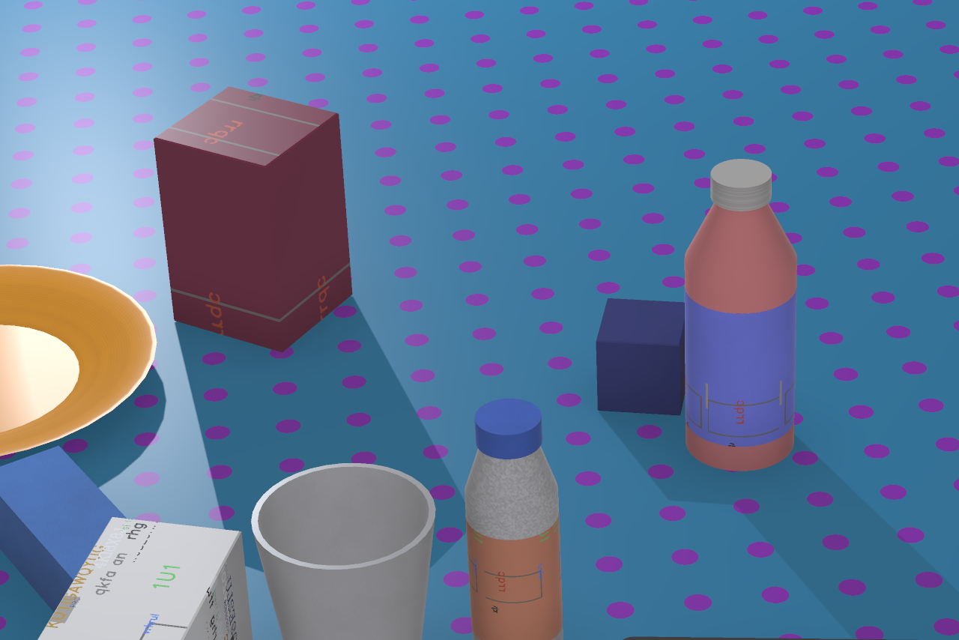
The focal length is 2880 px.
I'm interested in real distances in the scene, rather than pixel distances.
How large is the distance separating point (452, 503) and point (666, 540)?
0.372 feet

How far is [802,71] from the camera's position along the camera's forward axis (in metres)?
1.86

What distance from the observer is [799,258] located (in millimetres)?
1656

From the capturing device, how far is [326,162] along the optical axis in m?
1.58

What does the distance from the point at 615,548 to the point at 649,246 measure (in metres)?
0.30

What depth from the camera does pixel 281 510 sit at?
1325mm

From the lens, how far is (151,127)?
1.83 m

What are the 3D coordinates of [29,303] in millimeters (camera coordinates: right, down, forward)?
(-255, -9, 1629)

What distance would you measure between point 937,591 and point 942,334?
0.24 metres

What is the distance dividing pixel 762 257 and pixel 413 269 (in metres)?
0.30

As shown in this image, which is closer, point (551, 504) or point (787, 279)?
point (551, 504)

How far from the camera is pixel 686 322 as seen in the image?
1.45 meters

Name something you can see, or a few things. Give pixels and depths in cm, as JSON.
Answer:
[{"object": "cube", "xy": [641, 357], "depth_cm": 150.5}, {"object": "box", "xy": [254, 217], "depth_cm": 155.2}]

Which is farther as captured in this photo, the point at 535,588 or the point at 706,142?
the point at 706,142

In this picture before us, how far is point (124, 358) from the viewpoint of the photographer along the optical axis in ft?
5.14

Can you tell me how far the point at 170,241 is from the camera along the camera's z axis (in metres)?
1.60

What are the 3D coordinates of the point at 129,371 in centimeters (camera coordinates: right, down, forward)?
(-18.9, 2.8, 155.3)

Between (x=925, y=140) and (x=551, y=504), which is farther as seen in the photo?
(x=925, y=140)
